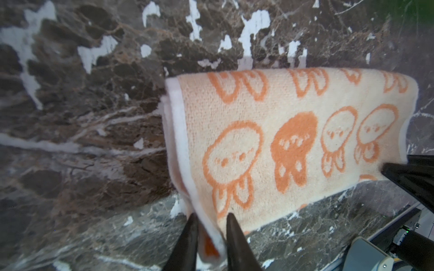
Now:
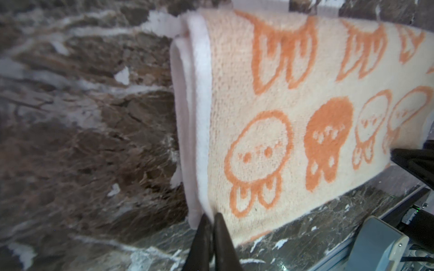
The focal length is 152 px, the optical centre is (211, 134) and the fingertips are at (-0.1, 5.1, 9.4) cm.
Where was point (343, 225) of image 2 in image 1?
[330, 246]
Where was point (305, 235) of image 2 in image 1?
[292, 256]
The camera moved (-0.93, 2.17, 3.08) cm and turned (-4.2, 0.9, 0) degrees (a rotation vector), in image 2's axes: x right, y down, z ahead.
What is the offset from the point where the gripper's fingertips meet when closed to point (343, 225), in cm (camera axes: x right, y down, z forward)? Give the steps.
Same point in image 1: (330, 246)
Lens distortion: small
With the camera's turn undone = (330, 246) rotated by (4.2, -0.9, 0) degrees = (321, 229)
Parallax in x = 321 - 343 = -22 px
Pixels from centre = 321 - 211 = 110 px
Depth = (focal length · move right - pixels from centre · move ahead) / parallax = (152 · (-0.93) - 110 · 3.08) / (-22) = (-141.36 - 338.8) / (-22) = -480.16 / (-22) = 21.8 cm
Right of the camera ≈ 19.1 cm
Down from the camera ≈ 12.2 cm
Offset = (right, down, depth) - fingertips = (19.1, 12.2, 21.8) - (-0.1, 5.1, 9.4) = (19.2, 7.1, 12.4) cm
Between the fingers? no
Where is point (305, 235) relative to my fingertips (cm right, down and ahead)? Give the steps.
Same point in image 1: (292, 256)
Lens distortion: small
With the camera's turn undone = (292, 256) rotated by (4.2, -0.9, 0) degrees = (285, 238)
Parallax in x = 285 - 305 = -20 px
Pixels from centre = 285 - 211 = 74 px
Depth = (focal length · move right - pixels from centre · move ahead) / parallax = (152 · (-0.93) - 74 · 3.08) / (-20) = (-141.36 - 227.92) / (-20) = -369.28 / (-20) = 18.5 cm
Right of the camera ≈ 11.6 cm
Down from the camera ≈ 11.6 cm
Offset = (right, down, depth) - fingertips = (11.6, 11.6, 18.5) - (-0.1, 5.1, 9.4) = (11.7, 6.5, 9.1) cm
Between the fingers? no
